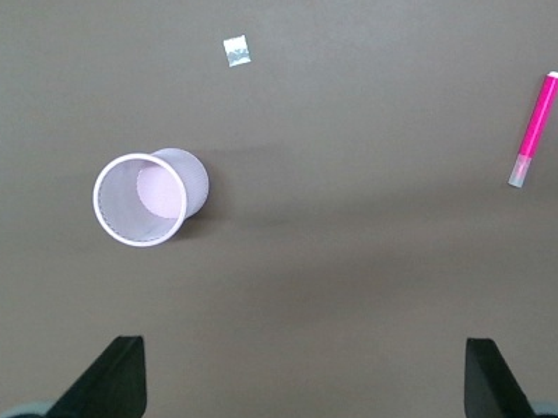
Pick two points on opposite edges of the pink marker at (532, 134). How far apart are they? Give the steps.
Real size ≈ 13.0 cm
Opposite edges: (514, 185), (556, 72)
Size in pixels = √((556 − 514)² + (185 − 72)²) = 121 px
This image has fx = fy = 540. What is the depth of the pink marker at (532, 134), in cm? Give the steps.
Distance from the camera = focal length × real size / size in pixels = 540 × 13.0 / 121 = 58.0 cm
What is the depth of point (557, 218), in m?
0.61
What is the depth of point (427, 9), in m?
0.58
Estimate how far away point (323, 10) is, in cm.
58.5
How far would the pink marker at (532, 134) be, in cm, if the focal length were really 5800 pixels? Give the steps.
Distance from the camera = focal length × real size / size in pixels = 5800 × 13.0 / 121 = 623.1 cm
